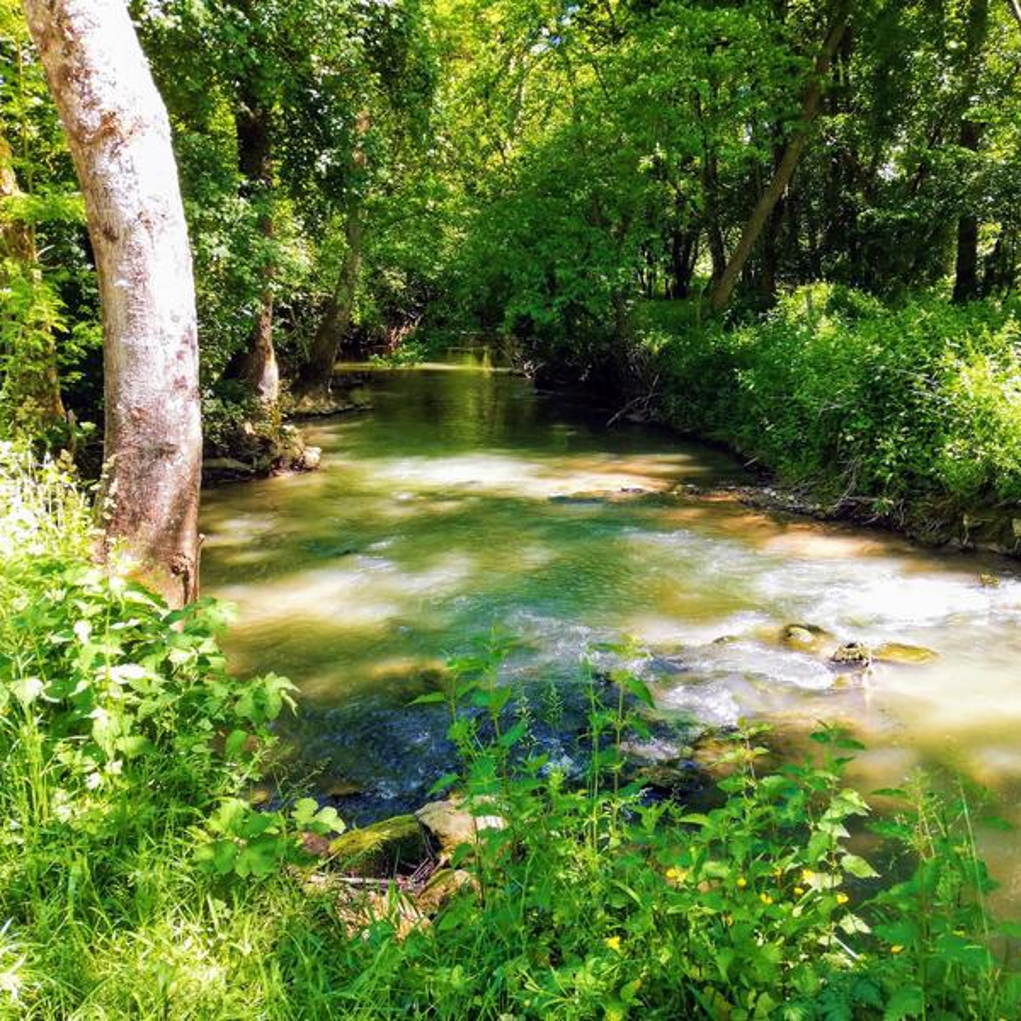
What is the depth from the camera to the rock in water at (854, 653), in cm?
664.3
